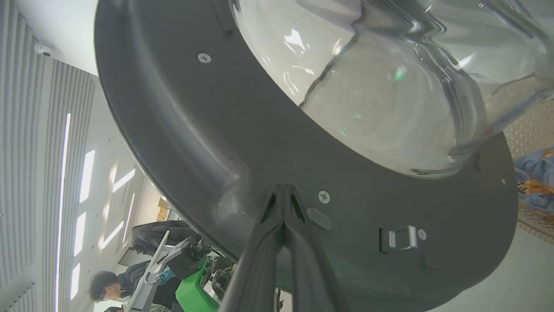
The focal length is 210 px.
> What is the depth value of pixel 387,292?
roughly 11.8cm
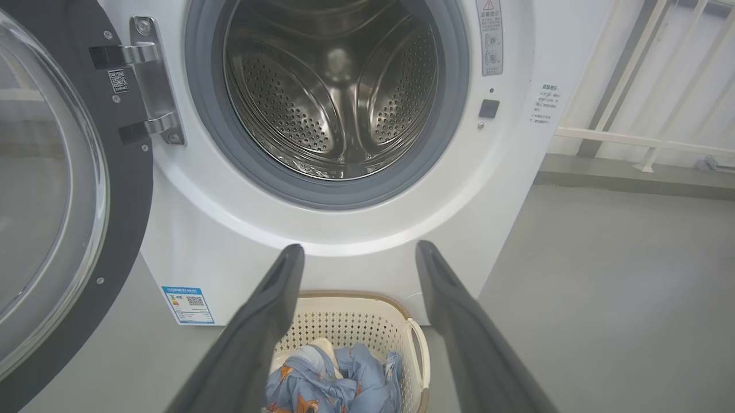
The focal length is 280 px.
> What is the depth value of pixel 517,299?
roughly 68.3cm
